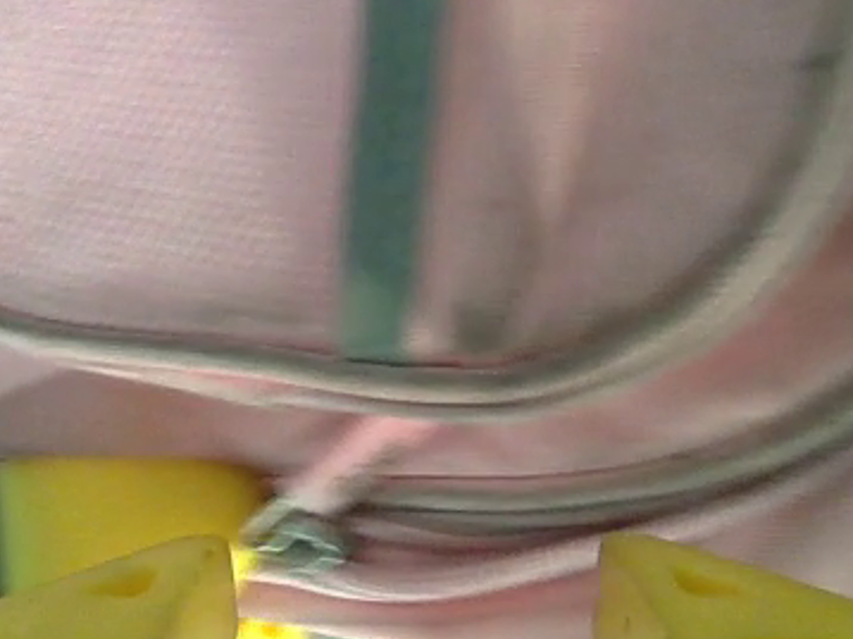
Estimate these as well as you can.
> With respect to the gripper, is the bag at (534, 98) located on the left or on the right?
right
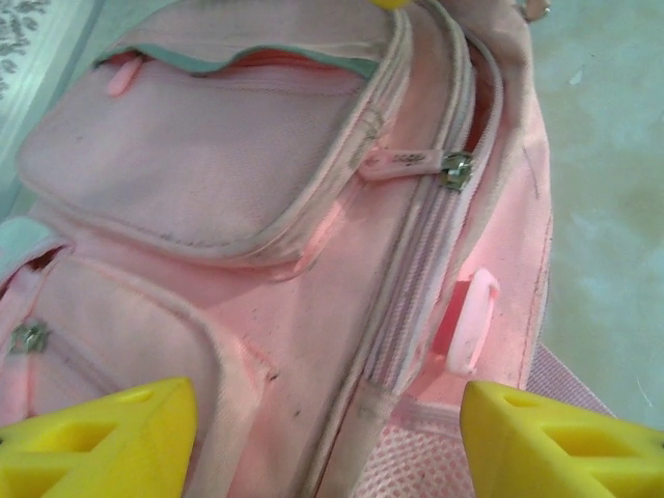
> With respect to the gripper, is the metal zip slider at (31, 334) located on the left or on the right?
left
